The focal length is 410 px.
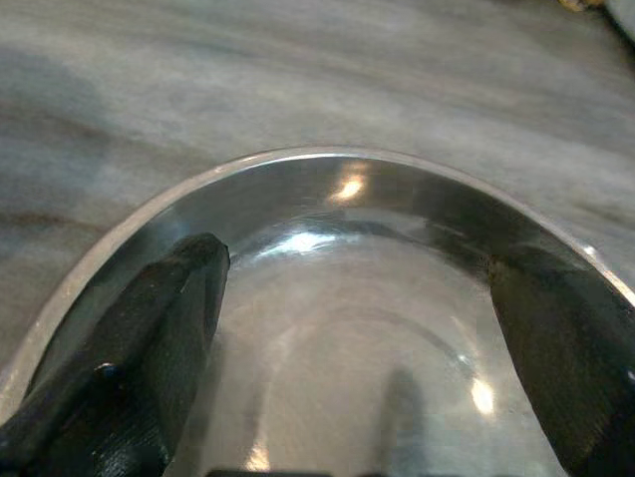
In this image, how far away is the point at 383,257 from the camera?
5.95 inches

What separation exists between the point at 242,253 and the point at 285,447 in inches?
2.41

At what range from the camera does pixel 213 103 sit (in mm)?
172

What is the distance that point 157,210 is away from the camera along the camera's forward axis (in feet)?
0.371

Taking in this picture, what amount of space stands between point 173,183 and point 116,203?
0.78 inches

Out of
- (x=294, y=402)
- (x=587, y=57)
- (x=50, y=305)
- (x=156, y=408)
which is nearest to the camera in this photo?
(x=156, y=408)

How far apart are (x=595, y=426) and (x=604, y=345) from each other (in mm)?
13

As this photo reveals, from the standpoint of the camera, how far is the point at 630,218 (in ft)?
0.586

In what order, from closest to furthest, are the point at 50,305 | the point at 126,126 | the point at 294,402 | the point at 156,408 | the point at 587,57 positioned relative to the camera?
1. the point at 156,408
2. the point at 50,305
3. the point at 294,402
4. the point at 126,126
5. the point at 587,57

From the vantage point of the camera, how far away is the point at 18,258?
111 mm

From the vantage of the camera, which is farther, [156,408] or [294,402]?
[294,402]

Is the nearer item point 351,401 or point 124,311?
point 124,311

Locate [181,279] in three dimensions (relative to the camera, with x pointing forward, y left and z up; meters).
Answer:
(0.074, 0.025, -0.007)

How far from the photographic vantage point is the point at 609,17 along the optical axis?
1.204 feet

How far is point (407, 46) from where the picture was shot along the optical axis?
24.6 cm

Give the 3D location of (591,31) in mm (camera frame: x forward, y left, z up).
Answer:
(333, -228, 172)

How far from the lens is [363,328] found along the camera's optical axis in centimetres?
13.5

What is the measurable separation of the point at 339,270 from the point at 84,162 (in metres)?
0.096

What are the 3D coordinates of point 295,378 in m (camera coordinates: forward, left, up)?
(0.122, 0.007, -0.042)

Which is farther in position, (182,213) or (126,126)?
(126,126)

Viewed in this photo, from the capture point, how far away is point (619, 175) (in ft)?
0.654

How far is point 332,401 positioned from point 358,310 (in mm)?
32

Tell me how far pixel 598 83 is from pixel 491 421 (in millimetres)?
256
